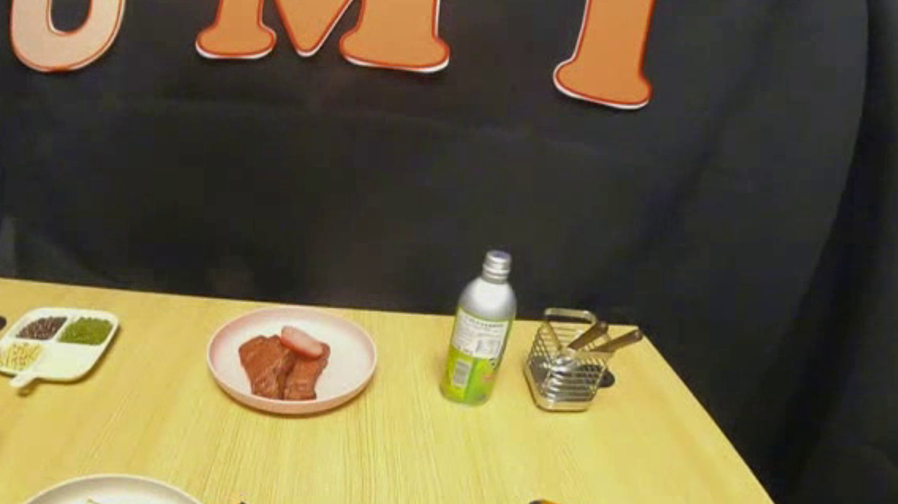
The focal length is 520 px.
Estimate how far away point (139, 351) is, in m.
0.627
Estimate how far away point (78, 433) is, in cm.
46.6
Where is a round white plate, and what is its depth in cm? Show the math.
Position in the image: (350, 370)
Opposite edges: (207, 361), (377, 361)
Apparent size = 377 − 207 = 170 px
Actual size ≈ 21.4 cm
Depth = focal length × actual size / apparent size = 520 × 21.4 / 170 = 65.5 cm
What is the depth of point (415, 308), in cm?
86.7
